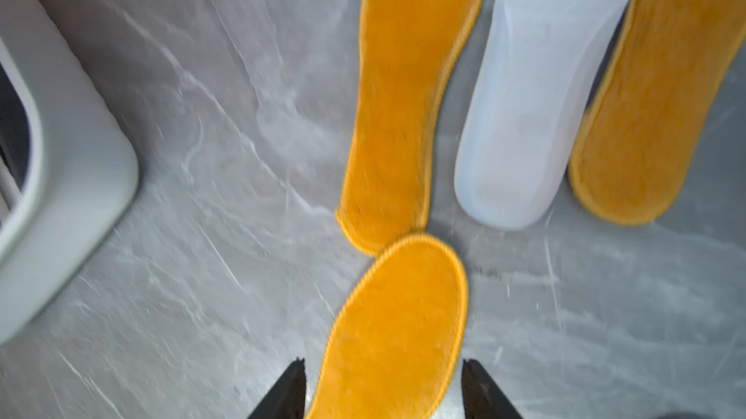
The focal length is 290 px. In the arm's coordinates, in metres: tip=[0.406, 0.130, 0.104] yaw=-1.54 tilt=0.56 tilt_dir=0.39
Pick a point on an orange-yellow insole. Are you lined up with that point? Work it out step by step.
Orange-yellow insole: pixel (396, 334)
Spot straight below the gripper: (415, 308)
Gap right in the picture ≈ -0.013 m
Gap up in the picture ≈ -0.017 m
Picture right, in the arm's axes = (cos(yaw), sin(yaw)) = (cos(-1.54), sin(-1.54)) = (0.031, -1.000)
Picture up, in the arm's axes = (-sin(yaw), cos(yaw)) = (1.000, 0.031)
Move = gap right · picture right + gap up · picture up = -0.013 · (0.031, -1.000) + (-0.017) · (1.000, 0.031) = (-0.017, 0.012) m
New position = tip + move = (0.406, 0.130) + (-0.017, 0.012) = (0.389, 0.142) m
Length of the move = √((-0.017)² + 0.012²) = 0.021 m
Lined up (within 0.02 m)? 0.021 ≥ 0.02, so no
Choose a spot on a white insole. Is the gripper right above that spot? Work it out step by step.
White insole: pixel (557, 5)
Spot straight below the gripper: (415, 308)
Gap right in the picture ≈ 0.084 m
Gap up in the picture ≈ 0.170 m
Picture right, in the arm's axes = (cos(yaw), sin(yaw)) = (cos(-1.54), sin(-1.54)) = (0.031, -1.000)
Picture up, in the arm's axes = (-sin(yaw), cos(yaw)) = (1.000, 0.031)
Move = gap right · picture right + gap up · picture up = 0.084 · (0.031, -1.000) + 0.170 · (1.000, 0.031) = (0.173, -0.079) m
New position = tip + move = (0.406, 0.130) + (0.173, -0.079) = (0.579, 0.051) m
Length of the move = √(0.173² + (-0.079)²) = 0.190 m
Lined up (within 0.02 m)? 0.190 ≥ 0.02, so no
